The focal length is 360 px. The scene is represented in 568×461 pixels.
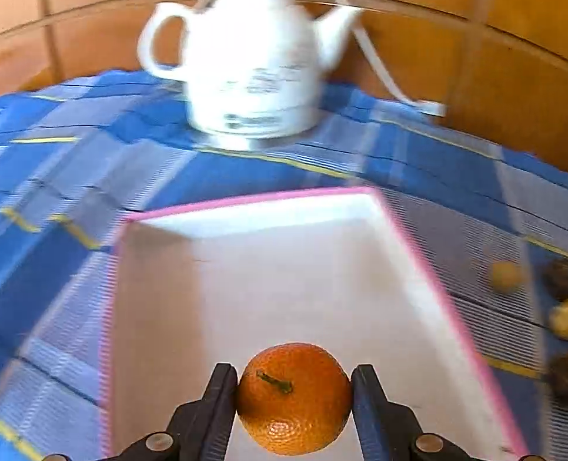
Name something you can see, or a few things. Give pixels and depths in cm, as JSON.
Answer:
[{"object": "white kettle", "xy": [248, 63], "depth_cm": 32.0}, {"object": "white tray", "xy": [283, 274], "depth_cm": 24.1}, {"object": "small orange", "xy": [293, 399], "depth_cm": 9.9}]

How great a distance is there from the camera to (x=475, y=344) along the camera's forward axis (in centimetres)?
20.5

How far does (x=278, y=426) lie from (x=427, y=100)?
1.672 feet

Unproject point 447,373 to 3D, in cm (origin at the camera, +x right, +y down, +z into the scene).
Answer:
(9.6, 8.1, 18.3)

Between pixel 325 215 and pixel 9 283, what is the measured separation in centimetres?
24.3

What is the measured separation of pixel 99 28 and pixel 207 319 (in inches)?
24.97

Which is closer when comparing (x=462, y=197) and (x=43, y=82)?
(x=462, y=197)

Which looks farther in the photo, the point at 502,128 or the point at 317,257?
the point at 502,128

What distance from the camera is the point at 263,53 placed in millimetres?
317

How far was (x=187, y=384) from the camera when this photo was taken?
178 mm

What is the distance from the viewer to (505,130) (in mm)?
462

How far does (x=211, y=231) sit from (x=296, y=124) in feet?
0.574

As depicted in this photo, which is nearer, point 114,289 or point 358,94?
point 114,289

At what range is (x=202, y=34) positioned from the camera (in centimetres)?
32.5

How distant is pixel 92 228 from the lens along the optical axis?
0.896ft

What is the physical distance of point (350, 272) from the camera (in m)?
0.243

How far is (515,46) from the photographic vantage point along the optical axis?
1.253 ft

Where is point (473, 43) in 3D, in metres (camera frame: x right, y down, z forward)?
(0.259, -0.272, 0.407)
